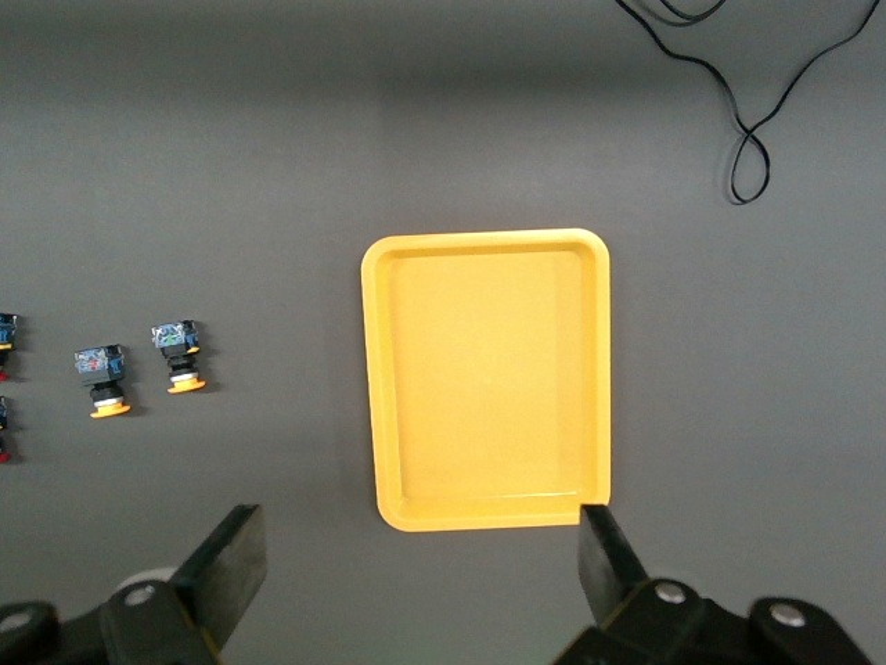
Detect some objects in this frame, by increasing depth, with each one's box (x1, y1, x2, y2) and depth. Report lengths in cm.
1. small black yellow toy: [152, 320, 206, 393]; 58.7 cm
2. small black yellow toy: [75, 345, 130, 418]; 59.3 cm
3. small black yellow toy: [0, 313, 18, 381]; 60.7 cm
4. yellow plastic tray: [361, 230, 611, 531]; 60.9 cm

